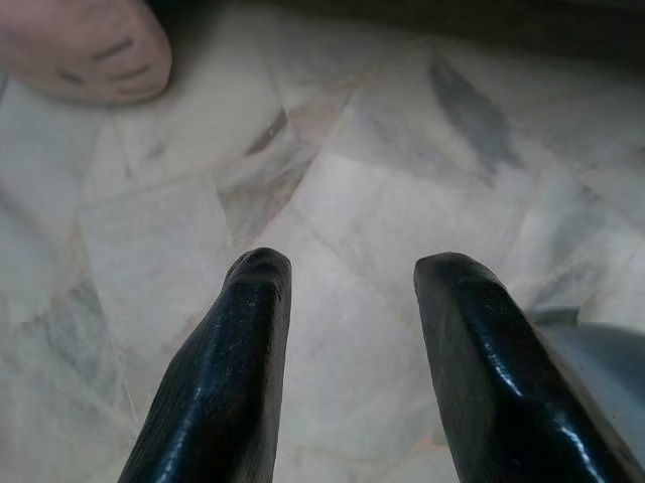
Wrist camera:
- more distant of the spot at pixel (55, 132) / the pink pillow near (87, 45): the spot at pixel (55, 132)
